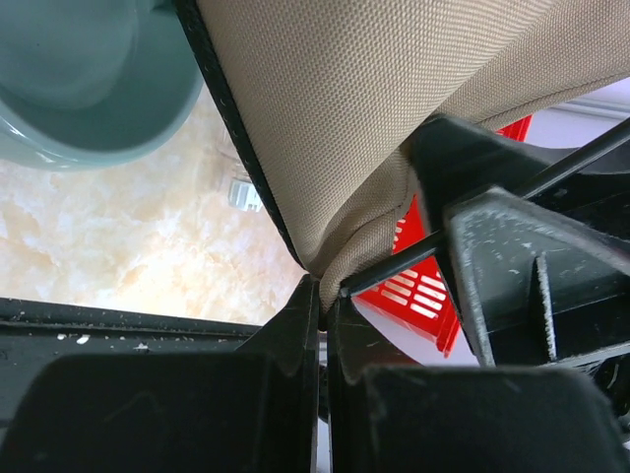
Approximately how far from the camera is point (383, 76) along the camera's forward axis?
0.097m

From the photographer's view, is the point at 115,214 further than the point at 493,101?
Yes

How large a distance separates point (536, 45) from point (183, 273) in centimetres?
32.7

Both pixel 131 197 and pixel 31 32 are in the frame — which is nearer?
pixel 31 32

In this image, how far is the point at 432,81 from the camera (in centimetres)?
10.4

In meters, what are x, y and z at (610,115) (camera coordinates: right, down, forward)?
(0.667, -0.278, 0.872)

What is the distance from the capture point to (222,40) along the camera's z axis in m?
0.095

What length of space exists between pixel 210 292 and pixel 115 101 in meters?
0.229

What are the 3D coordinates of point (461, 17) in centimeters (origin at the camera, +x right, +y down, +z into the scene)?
(3.4, -5.3, 9.2)

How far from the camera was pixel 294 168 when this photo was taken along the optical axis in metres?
0.113

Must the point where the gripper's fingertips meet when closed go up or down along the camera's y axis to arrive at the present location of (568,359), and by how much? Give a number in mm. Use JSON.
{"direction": "down", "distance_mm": 24}

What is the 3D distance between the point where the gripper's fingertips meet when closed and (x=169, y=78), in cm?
17.4

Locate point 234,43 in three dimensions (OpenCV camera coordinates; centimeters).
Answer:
(-2.1, -4.7, 9.4)

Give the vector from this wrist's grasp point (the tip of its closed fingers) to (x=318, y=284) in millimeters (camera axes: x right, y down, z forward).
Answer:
(-2, -3, -16)

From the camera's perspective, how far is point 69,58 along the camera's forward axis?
211 mm

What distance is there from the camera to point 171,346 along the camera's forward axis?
37.8 centimetres

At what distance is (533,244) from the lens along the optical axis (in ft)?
0.364

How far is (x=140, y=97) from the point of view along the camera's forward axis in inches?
9.17

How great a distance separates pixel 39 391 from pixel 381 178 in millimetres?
110

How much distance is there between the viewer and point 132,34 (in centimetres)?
23.5

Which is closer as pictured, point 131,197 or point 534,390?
point 534,390

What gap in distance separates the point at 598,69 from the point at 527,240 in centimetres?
7.0

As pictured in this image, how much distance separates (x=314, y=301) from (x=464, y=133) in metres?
0.072

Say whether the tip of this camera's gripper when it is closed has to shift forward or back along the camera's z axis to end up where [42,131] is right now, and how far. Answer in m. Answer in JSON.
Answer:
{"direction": "forward", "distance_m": 0.026}

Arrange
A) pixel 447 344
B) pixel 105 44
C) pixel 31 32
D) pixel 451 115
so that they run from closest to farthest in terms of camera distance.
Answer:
pixel 451 115
pixel 31 32
pixel 105 44
pixel 447 344

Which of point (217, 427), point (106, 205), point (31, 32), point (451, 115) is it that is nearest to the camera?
point (217, 427)

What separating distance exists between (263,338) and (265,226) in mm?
386
